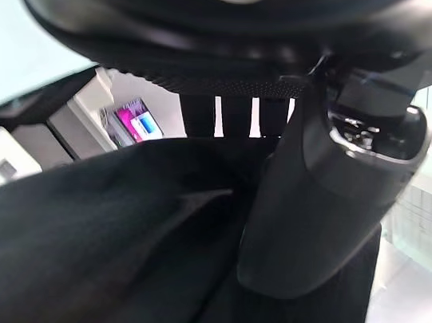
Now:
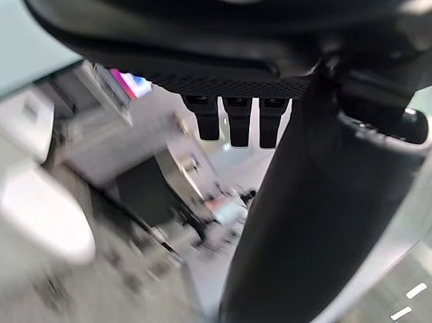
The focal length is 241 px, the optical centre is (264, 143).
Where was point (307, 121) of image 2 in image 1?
on the gripper
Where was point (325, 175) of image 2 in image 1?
on the gripper
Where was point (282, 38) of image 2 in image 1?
on the gripper
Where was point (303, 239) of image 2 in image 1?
on the gripper
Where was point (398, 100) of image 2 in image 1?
on the gripper
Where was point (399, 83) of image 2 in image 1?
on the gripper
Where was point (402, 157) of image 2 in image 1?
on the gripper
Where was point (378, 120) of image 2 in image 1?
on the gripper
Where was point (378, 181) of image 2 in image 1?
on the gripper
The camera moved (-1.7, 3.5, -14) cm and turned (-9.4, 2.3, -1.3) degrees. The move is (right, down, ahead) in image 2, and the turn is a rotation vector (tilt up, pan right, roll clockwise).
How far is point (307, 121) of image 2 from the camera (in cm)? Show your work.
Same point in image 1: it moves with the camera, so can't triangulate
Estimated depth ≈ 6.4 cm
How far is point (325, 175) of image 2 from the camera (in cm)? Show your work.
Same point in image 1: it moves with the camera, so can't triangulate
Estimated depth ≈ 6.2 cm
